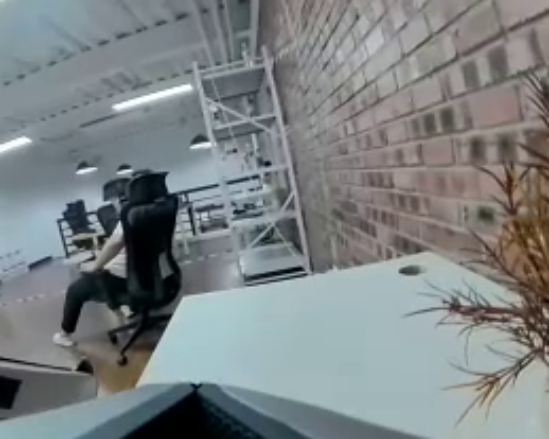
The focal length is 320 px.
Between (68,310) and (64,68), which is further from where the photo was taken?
(64,68)

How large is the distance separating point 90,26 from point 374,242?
137.41 inches

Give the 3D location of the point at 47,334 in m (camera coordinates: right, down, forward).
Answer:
(-2.002, 1.046, 2.305)

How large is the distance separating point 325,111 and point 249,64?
1.404m

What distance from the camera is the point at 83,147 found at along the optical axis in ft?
12.695

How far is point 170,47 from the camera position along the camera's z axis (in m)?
3.333

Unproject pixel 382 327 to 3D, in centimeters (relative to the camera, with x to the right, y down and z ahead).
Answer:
(16.7, 16.0, 47.3)

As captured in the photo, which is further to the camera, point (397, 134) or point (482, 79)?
point (397, 134)

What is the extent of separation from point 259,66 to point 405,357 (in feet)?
8.462

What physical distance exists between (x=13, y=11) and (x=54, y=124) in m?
1.889

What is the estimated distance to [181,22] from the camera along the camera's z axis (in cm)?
328.6

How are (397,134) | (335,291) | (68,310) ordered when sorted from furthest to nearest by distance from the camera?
(68,310) → (397,134) → (335,291)

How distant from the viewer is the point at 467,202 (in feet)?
1.920

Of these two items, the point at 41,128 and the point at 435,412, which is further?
the point at 41,128

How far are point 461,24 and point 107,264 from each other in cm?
194.0

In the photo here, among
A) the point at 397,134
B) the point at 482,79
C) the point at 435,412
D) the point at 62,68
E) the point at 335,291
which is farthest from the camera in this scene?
the point at 62,68

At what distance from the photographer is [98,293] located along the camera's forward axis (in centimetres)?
182.5

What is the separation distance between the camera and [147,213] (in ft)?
5.739

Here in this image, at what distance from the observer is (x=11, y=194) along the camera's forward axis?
3643 mm

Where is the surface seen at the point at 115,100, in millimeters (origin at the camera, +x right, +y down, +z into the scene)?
(-2025, -1602, 3725)

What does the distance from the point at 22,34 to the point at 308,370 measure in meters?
3.744

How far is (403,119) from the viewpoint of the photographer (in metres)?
0.761

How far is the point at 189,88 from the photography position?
386.7cm
